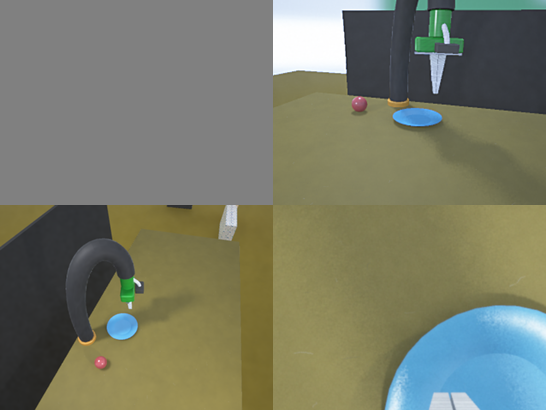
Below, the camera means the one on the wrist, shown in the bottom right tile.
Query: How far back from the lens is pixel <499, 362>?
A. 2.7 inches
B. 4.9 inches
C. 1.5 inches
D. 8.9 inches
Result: D.
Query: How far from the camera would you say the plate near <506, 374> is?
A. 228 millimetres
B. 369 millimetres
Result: A.
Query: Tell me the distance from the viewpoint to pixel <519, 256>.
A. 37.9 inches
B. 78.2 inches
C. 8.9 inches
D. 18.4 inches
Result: C.
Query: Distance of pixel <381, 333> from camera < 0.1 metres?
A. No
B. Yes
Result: A.
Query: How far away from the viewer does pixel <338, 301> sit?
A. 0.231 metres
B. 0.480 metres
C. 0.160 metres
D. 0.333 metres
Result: A.
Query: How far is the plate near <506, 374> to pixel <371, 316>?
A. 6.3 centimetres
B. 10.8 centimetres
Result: B.
